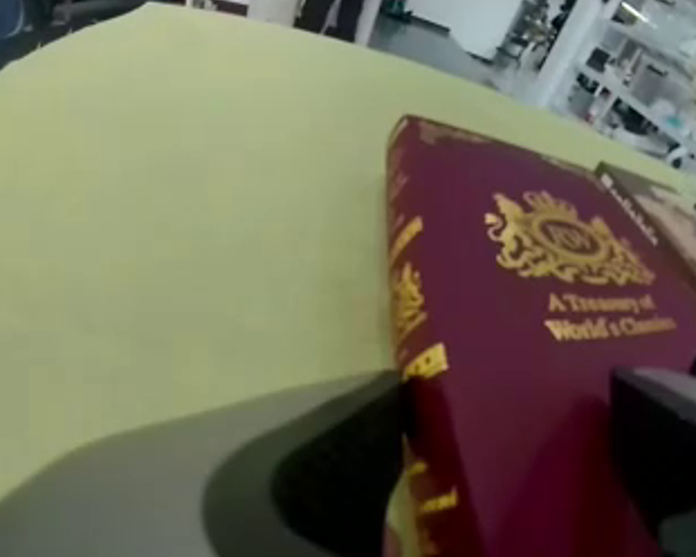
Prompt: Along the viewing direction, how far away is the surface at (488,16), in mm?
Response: 4354 mm

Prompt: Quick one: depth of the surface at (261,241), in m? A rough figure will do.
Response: 0.20 m

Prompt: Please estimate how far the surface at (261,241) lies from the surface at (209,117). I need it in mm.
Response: 132 mm

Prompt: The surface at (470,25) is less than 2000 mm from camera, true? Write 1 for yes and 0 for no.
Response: 0

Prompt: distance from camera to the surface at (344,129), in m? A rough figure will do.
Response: 0.29 m

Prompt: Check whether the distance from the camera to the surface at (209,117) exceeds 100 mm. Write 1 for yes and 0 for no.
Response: 1

